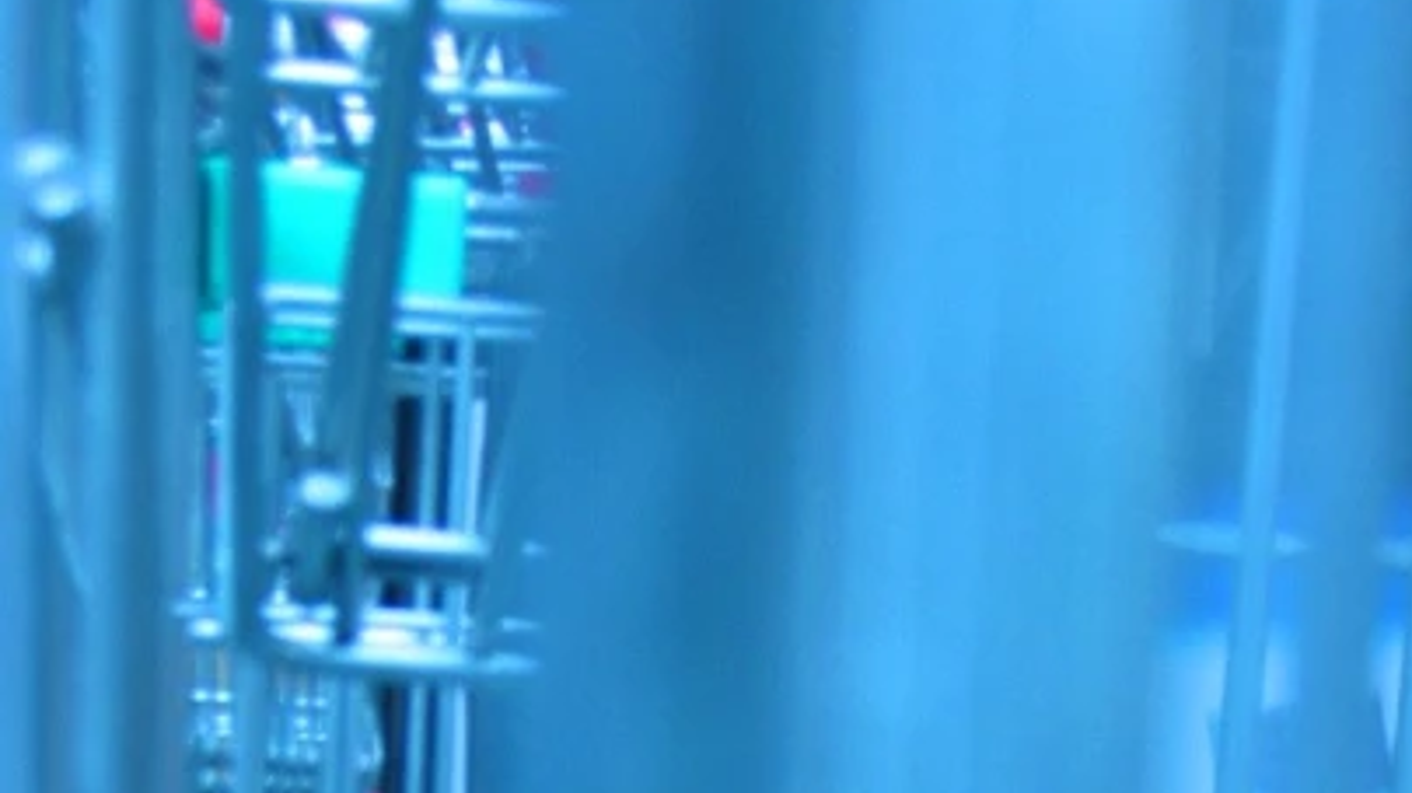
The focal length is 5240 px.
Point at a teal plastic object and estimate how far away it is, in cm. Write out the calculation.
Location: (330, 232)
Opposite edges: (204, 235), (463, 235)
Apparent size = 463 - 204 = 259 px
Real size ~ 7.7 cm
Distance from the camera = focal length * real size / apparent size = 5240 * 7.7 / 259 = 155.8 cm
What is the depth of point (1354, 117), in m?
0.849
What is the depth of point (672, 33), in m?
0.847
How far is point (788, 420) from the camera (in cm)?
86.0
